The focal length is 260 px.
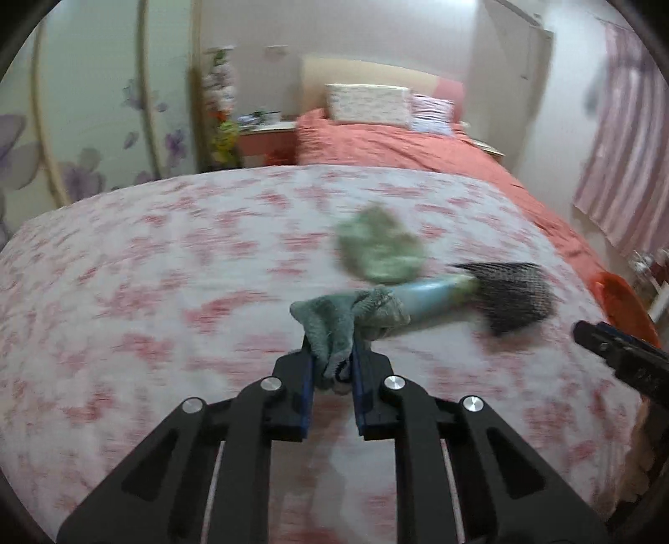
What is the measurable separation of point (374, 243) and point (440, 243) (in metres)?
0.089

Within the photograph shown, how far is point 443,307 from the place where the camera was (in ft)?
0.602

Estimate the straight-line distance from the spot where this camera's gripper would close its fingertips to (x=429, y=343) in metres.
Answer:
0.082

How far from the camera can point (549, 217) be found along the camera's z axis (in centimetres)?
98.9

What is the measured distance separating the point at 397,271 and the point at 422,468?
0.175 metres

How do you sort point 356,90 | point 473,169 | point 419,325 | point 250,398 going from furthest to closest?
point 356,90, point 473,169, point 419,325, point 250,398

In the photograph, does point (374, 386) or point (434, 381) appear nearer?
point (374, 386)

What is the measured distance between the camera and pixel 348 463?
111 millimetres

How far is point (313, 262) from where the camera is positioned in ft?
0.732

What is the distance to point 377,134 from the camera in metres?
1.539

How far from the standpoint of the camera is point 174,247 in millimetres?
226

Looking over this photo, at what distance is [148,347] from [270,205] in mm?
206

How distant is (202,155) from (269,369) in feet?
7.505

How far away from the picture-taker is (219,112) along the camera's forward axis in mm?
1566

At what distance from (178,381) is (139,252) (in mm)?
166

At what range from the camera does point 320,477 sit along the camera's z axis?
105 mm

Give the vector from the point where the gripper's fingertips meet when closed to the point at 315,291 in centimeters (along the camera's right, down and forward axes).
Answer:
(-1.4, -2.1, 6.9)

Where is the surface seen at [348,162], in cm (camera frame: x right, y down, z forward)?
(6.9, -50.5, 109.9)

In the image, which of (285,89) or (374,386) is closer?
(374,386)

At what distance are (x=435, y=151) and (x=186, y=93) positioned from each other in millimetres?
1866

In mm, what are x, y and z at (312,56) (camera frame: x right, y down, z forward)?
(-171, -1736, 1514)

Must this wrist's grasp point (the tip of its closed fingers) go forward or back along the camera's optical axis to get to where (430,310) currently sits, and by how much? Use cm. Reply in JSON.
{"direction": "forward", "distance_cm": 5.1}

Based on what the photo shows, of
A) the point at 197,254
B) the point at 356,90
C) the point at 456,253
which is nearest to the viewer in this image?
the point at 197,254

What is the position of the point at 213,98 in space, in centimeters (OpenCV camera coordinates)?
(-91.4, -132.9, 147.0)

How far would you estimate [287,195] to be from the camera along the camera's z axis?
0.309 m

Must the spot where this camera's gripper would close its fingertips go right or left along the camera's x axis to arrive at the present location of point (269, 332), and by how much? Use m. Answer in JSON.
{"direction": "left", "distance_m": 0.044}

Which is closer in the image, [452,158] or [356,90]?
[452,158]
